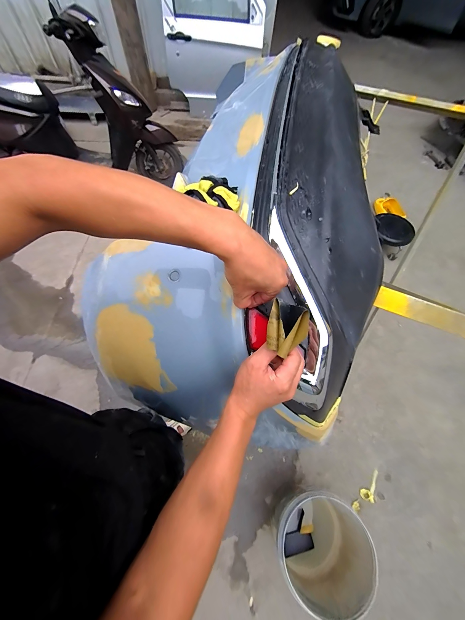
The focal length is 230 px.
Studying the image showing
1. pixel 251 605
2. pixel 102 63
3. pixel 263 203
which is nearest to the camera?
pixel 263 203

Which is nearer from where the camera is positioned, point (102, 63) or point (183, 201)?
point (183, 201)

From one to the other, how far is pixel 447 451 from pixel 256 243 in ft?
5.246

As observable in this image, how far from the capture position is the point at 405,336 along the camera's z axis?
1.358 metres

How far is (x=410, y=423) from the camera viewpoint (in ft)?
4.192

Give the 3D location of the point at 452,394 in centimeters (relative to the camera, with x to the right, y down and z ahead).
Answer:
(120.2, 46.4, 128.3)

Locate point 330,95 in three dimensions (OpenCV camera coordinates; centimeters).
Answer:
(21.2, -46.5, 50.9)

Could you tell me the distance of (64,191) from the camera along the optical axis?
0.728ft

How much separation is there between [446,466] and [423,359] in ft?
1.722

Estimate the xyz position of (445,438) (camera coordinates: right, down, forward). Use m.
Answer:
(1.093, 0.661, 1.205)

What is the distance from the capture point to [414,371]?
4.431ft

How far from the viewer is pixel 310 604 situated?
716 mm

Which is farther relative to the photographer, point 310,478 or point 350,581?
point 310,478

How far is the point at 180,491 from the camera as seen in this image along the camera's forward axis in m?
0.280

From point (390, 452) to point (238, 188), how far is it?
1.372 metres

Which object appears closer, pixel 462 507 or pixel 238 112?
pixel 238 112

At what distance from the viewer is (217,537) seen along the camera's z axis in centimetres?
25.2

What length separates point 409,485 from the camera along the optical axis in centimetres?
118.1

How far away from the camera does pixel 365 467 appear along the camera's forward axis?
1.133 m

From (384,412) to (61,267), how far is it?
214.7 centimetres

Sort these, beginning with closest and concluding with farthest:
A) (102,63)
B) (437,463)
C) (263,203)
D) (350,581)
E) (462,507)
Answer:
(263,203)
(350,581)
(462,507)
(437,463)
(102,63)

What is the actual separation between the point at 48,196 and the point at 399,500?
173.0 cm

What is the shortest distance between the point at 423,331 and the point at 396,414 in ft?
1.610
